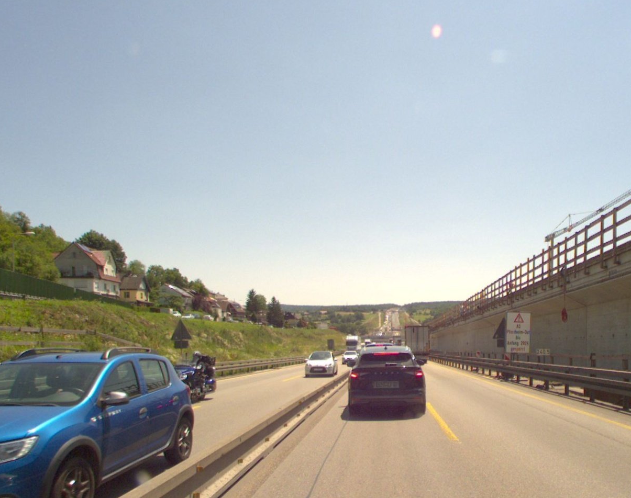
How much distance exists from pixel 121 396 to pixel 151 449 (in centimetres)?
81

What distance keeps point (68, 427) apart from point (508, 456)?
17.4 ft

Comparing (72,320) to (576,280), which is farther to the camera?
(72,320)

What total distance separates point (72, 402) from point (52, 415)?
0.54 m

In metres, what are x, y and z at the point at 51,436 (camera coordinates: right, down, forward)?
(-2.43, 1.74, 4.79)

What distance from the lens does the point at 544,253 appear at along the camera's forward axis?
25323mm

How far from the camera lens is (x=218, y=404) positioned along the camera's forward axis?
49.0 feet

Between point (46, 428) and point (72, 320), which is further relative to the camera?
point (72, 320)

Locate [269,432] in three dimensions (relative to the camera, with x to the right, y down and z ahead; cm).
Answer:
(-73, 288, 780)

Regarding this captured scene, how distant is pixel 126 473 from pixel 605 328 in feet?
67.0

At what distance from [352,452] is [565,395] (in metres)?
10.5

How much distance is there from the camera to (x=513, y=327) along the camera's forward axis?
23.0 m

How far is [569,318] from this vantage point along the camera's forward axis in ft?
78.8

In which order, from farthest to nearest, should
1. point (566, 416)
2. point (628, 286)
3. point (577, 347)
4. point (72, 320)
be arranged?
point (72, 320) > point (577, 347) > point (628, 286) > point (566, 416)

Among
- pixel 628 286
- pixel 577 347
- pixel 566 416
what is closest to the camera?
pixel 566 416

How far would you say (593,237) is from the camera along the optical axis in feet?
63.1

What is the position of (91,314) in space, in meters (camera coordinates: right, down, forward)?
(-14.55, 4.49, 35.16)

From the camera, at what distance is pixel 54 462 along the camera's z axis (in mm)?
4642

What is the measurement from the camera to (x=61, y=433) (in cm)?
484

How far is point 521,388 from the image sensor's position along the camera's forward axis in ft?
55.9

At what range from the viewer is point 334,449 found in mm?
7278

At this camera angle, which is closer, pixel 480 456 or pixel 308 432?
pixel 480 456

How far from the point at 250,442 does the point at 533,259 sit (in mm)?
24030
